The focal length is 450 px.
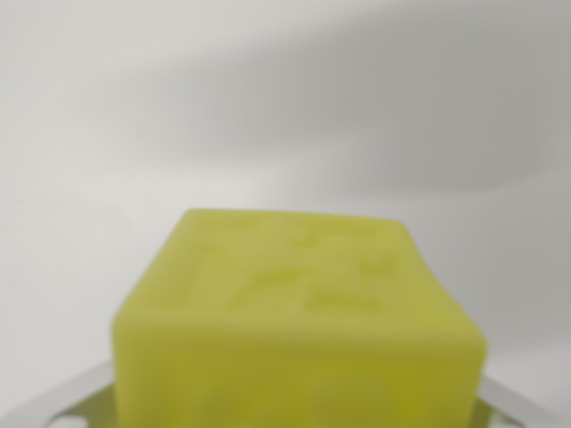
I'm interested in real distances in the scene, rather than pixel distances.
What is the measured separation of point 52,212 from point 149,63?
3.56 inches

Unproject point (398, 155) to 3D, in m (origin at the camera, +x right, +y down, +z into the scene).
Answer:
(0.051, -0.029, 0.219)

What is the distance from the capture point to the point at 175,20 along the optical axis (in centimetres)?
20.2

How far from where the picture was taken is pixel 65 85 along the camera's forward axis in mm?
211

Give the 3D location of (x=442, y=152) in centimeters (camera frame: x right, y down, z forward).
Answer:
(7.2, -3.1, 21.9)

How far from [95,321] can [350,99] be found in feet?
0.586

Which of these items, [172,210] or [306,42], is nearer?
[306,42]

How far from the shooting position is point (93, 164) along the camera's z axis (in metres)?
0.222

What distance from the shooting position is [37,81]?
21.0 centimetres

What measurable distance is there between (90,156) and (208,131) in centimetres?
5.9

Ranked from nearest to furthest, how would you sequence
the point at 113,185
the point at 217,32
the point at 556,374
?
the point at 217,32
the point at 113,185
the point at 556,374

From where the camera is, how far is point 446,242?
0.233 metres

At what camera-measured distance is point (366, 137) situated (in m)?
0.217

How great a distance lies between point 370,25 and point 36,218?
0.188 metres

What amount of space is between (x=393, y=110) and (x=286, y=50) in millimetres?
57

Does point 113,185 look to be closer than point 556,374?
Yes

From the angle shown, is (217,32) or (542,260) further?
(542,260)

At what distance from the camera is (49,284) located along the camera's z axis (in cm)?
24.1

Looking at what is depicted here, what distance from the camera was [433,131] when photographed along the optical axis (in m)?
0.216

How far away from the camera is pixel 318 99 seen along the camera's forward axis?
21.2cm

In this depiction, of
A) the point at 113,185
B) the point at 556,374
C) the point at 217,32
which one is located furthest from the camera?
the point at 556,374

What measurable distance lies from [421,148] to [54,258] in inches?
7.65

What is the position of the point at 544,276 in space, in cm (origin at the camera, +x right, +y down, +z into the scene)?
(13.2, 3.2, 23.8)
